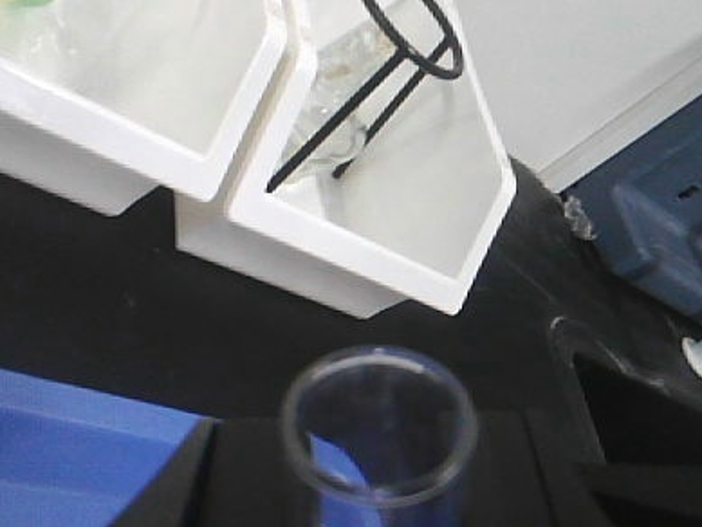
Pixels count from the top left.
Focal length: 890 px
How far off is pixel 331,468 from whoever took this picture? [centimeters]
9.3 cm
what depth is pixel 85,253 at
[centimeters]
38.2 cm
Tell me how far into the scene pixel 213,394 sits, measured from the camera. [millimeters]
390 mm
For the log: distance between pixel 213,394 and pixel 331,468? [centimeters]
30.6 cm
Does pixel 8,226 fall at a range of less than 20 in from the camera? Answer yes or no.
yes
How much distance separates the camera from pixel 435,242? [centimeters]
47.5 cm
